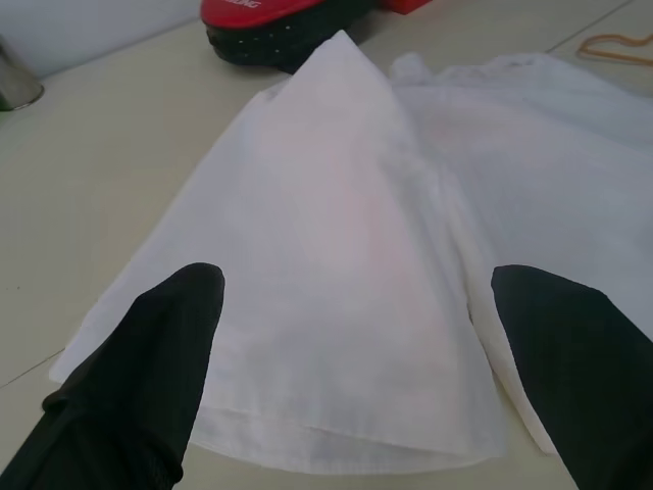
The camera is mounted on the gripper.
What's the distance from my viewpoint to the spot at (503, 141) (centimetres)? 28.7
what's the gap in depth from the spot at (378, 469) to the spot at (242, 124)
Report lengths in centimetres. 16.4
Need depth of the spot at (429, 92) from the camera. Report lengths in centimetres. 31.0
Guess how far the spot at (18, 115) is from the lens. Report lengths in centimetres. 44.2
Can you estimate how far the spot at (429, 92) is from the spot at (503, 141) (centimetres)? 6.9
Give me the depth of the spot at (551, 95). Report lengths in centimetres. 32.3
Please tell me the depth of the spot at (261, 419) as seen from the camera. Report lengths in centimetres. 19.9
